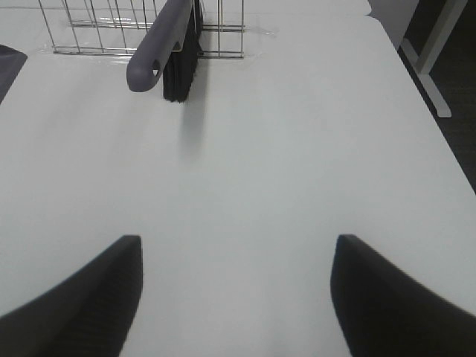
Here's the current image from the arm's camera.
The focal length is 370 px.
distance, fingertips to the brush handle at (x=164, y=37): 30.8 cm
